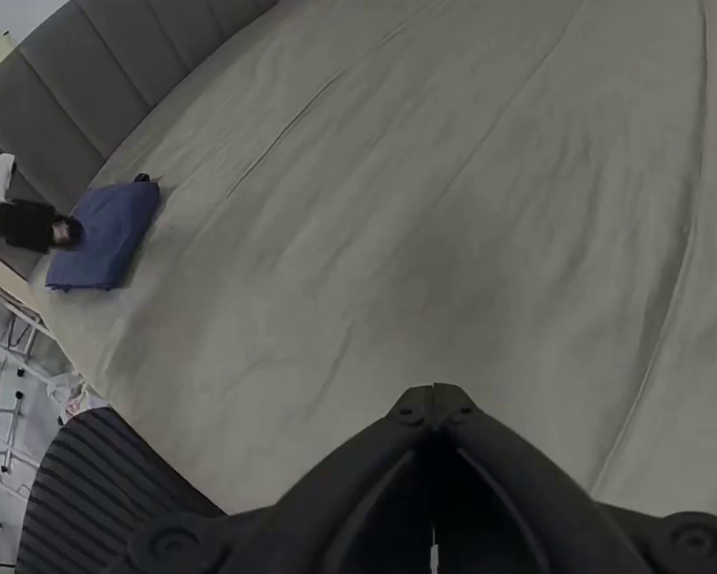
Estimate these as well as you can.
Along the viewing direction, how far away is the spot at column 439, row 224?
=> approximately 12.8 inches
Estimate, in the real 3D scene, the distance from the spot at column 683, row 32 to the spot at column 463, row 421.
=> approximately 25.8 inches
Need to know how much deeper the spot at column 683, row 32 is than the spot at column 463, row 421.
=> approximately 9.4 inches
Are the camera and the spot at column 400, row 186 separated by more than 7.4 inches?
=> yes
